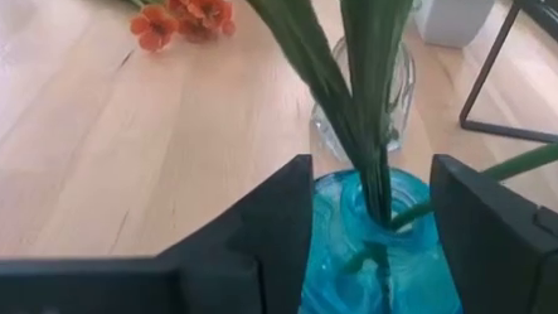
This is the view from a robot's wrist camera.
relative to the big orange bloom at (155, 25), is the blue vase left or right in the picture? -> right
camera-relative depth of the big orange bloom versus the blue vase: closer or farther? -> farther
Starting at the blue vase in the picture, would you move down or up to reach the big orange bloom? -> up
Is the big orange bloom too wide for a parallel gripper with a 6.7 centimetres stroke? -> Nope.
